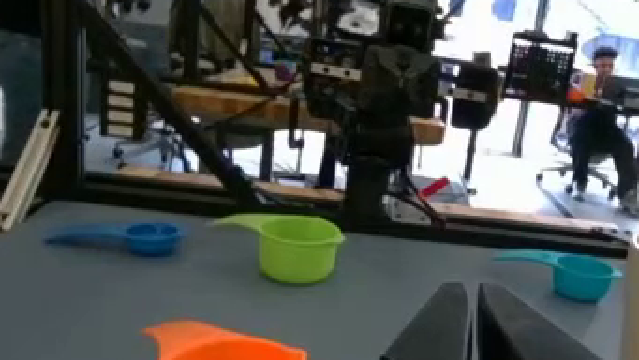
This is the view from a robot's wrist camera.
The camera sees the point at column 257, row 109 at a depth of 77.6 in.
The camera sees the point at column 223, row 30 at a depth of 98.1 in.
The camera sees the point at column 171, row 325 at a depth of 20.5 in.
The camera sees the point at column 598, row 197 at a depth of 144.9 in.
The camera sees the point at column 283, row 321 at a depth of 21.5 in.
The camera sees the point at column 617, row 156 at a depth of 150.4 in.
